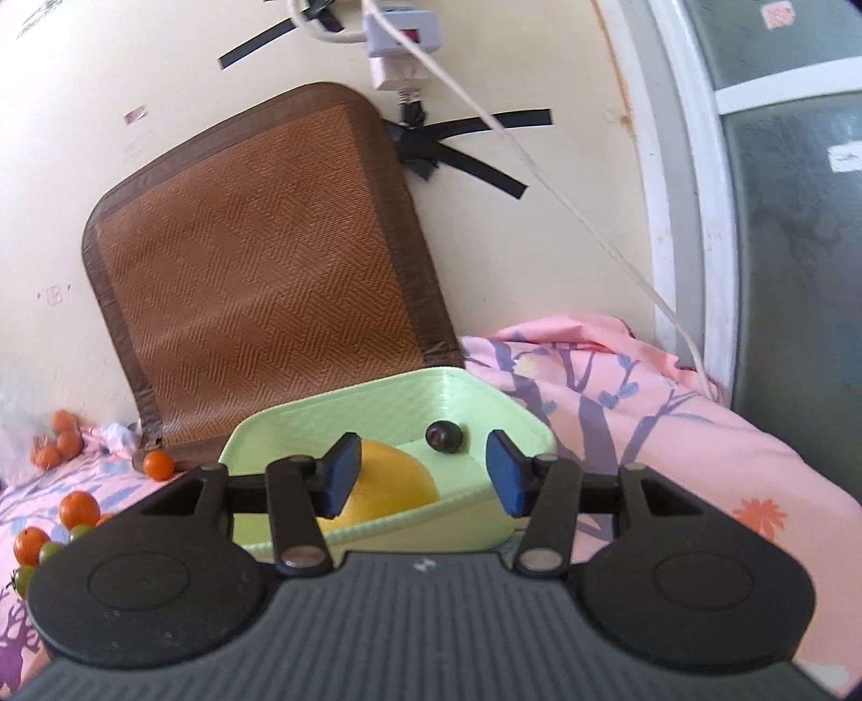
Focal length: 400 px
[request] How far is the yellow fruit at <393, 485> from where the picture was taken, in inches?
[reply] 6.3 inches or so.
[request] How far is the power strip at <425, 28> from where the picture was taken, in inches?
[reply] 10.8 inches or so.
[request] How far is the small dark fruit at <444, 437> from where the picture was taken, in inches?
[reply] 10.6 inches or so.
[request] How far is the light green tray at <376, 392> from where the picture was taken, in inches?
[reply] 12.0 inches or so.
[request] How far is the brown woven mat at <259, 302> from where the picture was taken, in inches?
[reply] 14.5 inches or so.
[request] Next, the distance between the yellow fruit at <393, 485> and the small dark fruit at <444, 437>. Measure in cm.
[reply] Around 11.3 centimeters, point to point.
